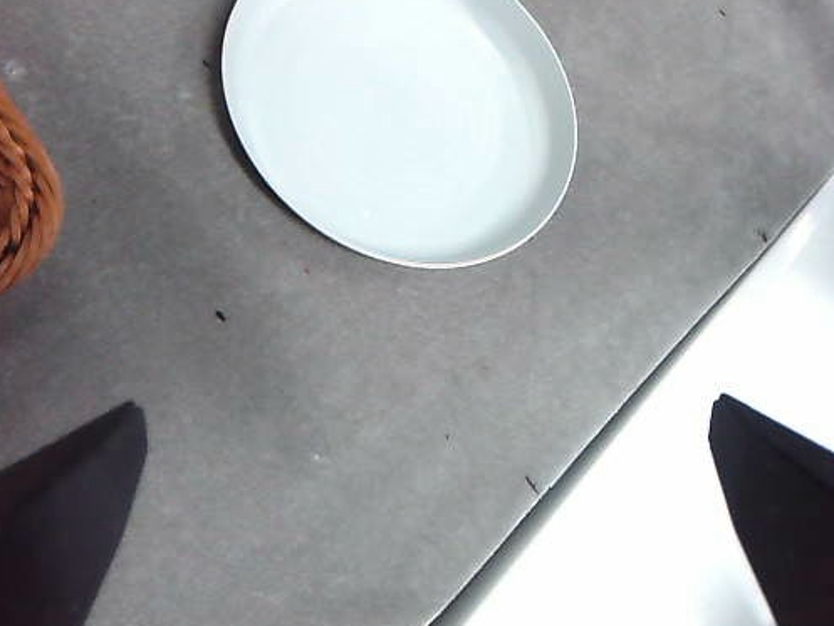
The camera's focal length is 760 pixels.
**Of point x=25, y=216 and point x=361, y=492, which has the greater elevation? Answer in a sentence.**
The one that's higher is point x=25, y=216.

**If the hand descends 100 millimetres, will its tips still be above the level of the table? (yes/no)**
yes

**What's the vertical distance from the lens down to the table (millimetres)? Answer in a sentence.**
The camera is 327 millimetres above the table.

